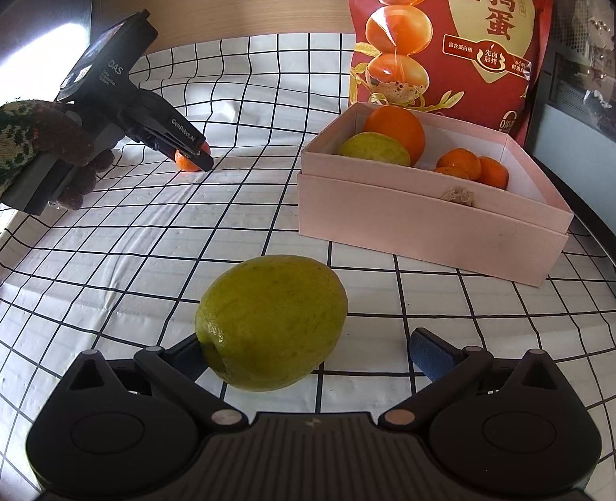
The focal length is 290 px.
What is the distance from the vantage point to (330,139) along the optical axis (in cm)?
23.3

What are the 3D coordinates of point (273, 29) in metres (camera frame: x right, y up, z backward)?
(-0.054, 0.339, -0.354)

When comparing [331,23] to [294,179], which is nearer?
[294,179]

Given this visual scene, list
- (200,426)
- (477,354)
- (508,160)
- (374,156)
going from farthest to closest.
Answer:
(508,160), (374,156), (477,354), (200,426)

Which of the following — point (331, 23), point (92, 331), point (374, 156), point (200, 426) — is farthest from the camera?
point (331, 23)

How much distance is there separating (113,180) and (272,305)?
0.37 m

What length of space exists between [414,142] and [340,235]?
143 mm

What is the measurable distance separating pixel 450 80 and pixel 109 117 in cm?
35.1

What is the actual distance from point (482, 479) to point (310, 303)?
81 millimetres

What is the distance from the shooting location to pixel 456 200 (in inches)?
6.52

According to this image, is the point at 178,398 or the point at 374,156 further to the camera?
the point at 374,156

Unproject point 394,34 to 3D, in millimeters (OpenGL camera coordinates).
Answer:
(101, 261, -270)

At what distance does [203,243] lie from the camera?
0.719 feet

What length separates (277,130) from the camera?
387 mm

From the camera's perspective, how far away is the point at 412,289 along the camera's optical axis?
181 millimetres

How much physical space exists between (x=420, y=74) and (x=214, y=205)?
0.28 m

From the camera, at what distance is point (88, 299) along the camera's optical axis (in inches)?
6.80

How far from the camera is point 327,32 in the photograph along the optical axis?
35.0 centimetres

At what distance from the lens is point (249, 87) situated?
0.38m

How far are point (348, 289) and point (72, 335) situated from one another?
0.19m

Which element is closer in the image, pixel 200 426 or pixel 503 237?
pixel 200 426

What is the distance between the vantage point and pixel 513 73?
0.23 meters

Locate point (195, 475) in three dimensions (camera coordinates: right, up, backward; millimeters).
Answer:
(-20, -39, -37)
